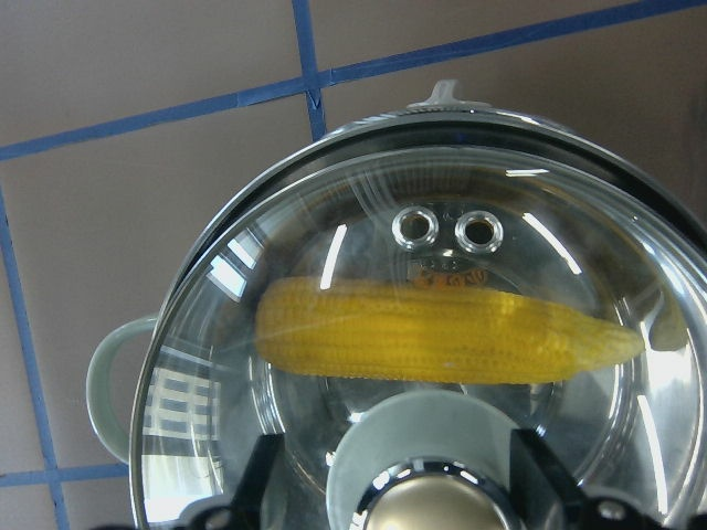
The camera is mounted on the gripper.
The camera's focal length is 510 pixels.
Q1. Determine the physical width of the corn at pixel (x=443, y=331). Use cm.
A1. 4.8 cm

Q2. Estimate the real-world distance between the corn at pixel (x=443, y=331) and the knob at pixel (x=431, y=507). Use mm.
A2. 99 mm

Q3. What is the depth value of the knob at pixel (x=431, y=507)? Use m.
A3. 0.136 m

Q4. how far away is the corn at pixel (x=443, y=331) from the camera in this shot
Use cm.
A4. 22.7 cm

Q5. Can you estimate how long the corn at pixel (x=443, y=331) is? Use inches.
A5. 7.0 in

